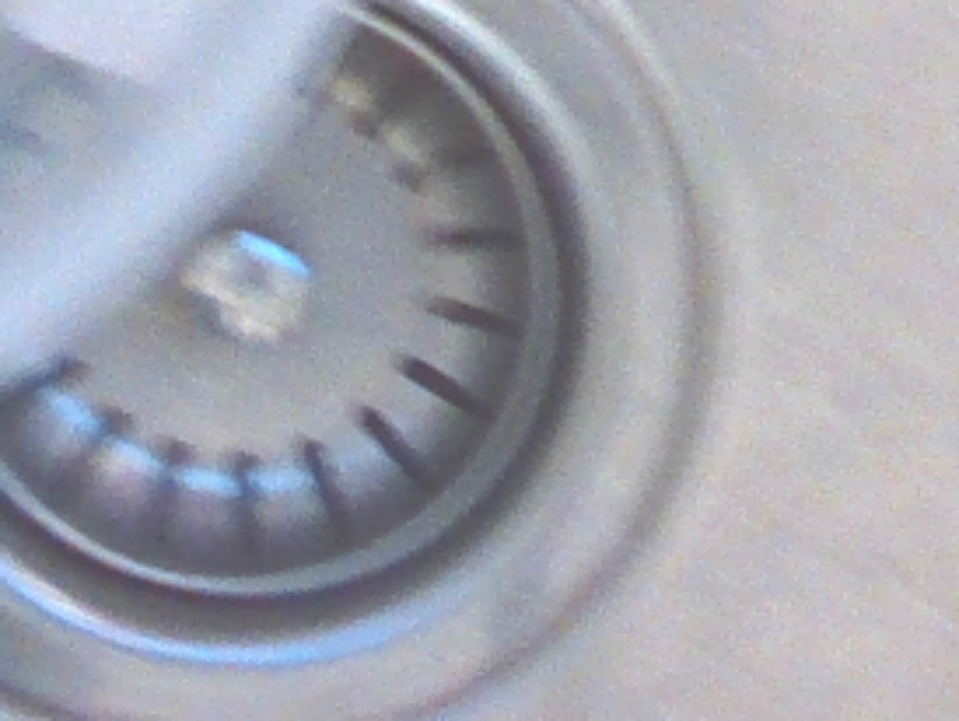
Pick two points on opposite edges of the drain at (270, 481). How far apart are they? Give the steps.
True size ≈ 11.4 cm
Edges: (30, 715), (673, 90)
Apparent size = sqrt((673 - 30)^2 + (715 - 90)^2) = 897 px
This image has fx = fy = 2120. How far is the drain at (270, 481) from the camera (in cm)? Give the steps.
Distance = focal length * true size / apparent size = 2120 * 11.4 / 897 = 26.9 cm
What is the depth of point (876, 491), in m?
0.293
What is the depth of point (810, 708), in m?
0.294
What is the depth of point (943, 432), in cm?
29.2
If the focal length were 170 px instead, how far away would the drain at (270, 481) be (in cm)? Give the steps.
Distance = focal length * true size / apparent size = 170 * 11.4 / 897 = 2.2 cm
